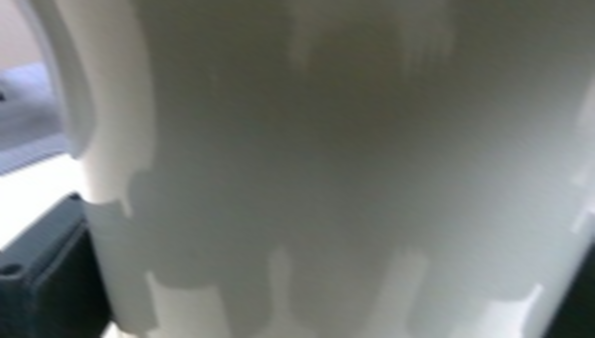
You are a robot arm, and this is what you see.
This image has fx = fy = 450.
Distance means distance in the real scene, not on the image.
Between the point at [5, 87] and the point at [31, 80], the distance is 0.4 feet.
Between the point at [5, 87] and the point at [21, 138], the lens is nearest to the point at [21, 138].
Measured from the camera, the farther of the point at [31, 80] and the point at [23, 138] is the point at [31, 80].
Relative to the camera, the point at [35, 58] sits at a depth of 4.6 feet.
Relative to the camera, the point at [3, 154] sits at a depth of 5.1 feet.
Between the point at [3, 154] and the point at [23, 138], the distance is 0.4 feet.
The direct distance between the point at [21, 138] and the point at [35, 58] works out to 1.3 feet.
